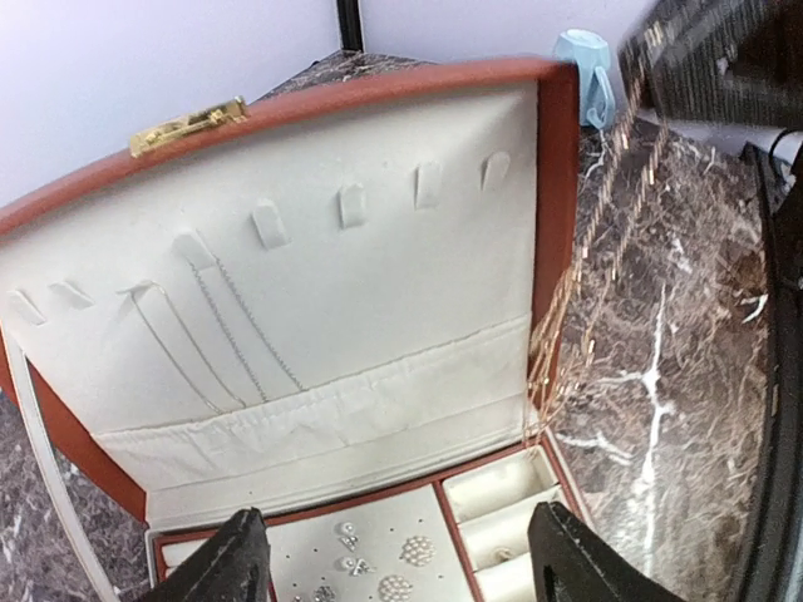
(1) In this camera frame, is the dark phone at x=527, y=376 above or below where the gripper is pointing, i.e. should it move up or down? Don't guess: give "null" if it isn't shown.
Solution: null
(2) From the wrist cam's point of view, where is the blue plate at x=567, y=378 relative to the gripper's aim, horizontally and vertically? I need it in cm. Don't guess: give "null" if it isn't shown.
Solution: null
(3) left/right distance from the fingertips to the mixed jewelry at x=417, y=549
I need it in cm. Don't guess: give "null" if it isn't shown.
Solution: 0.9 cm to the right
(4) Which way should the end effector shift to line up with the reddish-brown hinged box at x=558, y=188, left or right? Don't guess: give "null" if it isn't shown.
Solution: right
